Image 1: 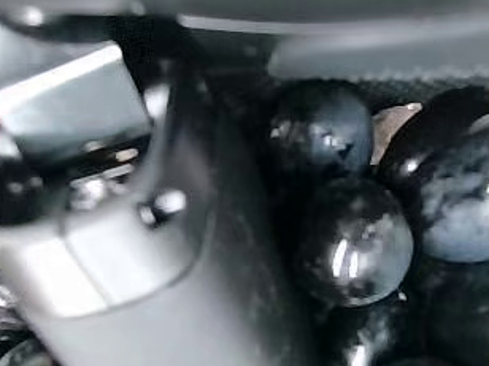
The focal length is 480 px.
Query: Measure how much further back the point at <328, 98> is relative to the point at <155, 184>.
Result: About 2.2 cm.
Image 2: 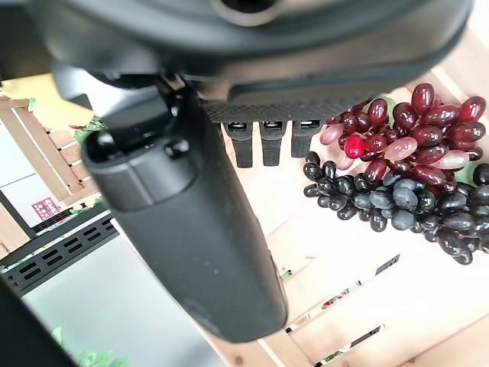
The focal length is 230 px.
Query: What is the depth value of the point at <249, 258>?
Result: About 8.5 cm.
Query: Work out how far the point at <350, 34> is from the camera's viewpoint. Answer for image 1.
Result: About 5.8 cm.
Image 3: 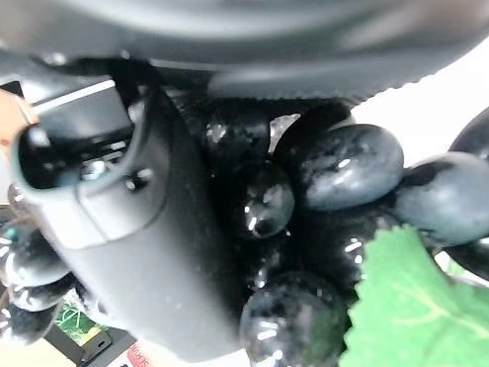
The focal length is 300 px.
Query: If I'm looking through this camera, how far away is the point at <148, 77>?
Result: About 5.6 cm.
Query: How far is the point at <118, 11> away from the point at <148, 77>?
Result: About 1.5 cm.
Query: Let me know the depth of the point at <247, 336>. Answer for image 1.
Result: About 6.5 cm.
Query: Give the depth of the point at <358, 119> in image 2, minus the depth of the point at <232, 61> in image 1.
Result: 16.0 cm.
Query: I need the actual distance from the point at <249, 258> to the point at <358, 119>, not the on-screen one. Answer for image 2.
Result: About 20.2 cm.
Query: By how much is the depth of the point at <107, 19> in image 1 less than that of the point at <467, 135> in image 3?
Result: 2.3 cm.
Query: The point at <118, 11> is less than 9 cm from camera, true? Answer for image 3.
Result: Yes.
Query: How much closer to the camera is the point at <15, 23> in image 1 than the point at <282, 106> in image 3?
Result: 2.2 cm.
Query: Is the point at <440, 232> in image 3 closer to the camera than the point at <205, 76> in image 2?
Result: No.
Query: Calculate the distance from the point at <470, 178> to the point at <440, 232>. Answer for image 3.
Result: About 1.4 cm.
